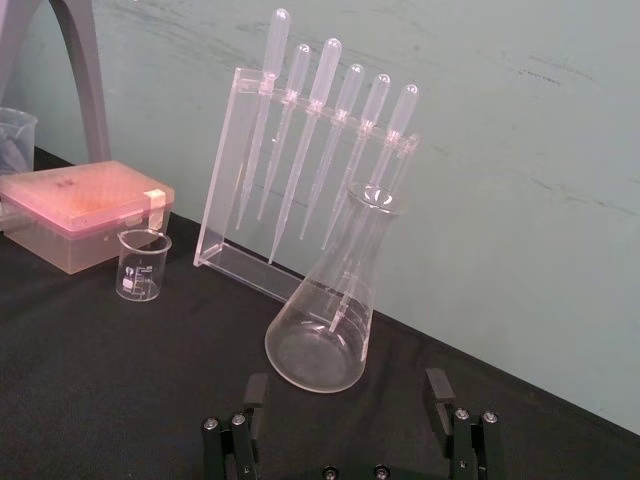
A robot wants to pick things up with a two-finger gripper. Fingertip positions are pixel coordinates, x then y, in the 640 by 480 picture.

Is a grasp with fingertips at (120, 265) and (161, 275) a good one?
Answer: No

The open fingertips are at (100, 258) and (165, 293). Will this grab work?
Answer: Yes

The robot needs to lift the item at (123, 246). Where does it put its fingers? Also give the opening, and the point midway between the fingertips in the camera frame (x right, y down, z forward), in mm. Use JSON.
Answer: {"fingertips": [[100, 267], [179, 274]], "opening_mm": 61, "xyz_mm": [-153, 21, 328]}

